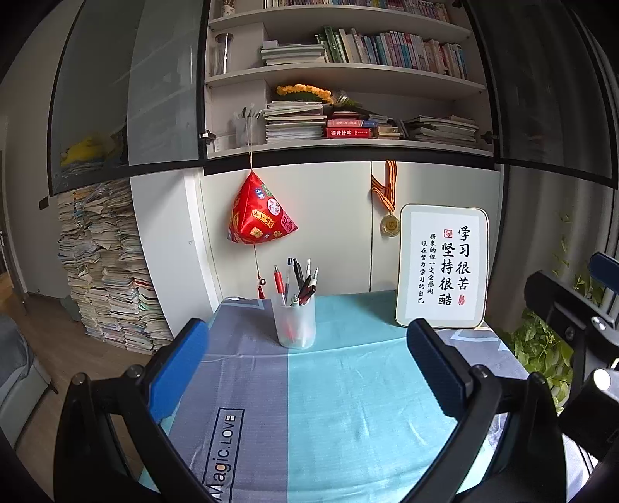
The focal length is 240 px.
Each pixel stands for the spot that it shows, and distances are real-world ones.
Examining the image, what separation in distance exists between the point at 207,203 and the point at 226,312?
0.36 metres

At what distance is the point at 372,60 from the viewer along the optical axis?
0.65 meters

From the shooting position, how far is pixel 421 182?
0.66m

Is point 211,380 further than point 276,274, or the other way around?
point 276,274

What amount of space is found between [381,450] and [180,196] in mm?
741

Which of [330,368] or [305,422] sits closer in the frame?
[305,422]

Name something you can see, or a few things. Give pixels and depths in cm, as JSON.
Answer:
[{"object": "cloth", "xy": [348, 406], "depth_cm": 27.4}, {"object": "medal", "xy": [390, 224], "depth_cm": 69.5}, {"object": "cup", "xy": [294, 323], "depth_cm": 37.1}, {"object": "red pouch", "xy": [259, 217], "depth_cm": 56.7}, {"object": "framed sign", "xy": [443, 267], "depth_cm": 40.7}, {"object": "pens", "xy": [299, 280], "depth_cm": 40.9}]

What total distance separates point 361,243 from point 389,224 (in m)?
0.10

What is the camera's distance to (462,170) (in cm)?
63.7

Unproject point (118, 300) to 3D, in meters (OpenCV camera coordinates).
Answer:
(-0.952, 0.238, 0.868)

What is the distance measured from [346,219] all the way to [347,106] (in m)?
0.42

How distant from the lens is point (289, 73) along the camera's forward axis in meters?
0.60

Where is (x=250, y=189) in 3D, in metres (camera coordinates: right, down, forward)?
(-0.159, -0.166, 0.598)

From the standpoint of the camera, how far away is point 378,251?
74.0 cm

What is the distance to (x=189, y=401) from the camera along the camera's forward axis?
0.27 metres

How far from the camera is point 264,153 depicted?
65.4 centimetres

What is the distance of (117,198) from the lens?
0.69m

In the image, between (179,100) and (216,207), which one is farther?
(216,207)
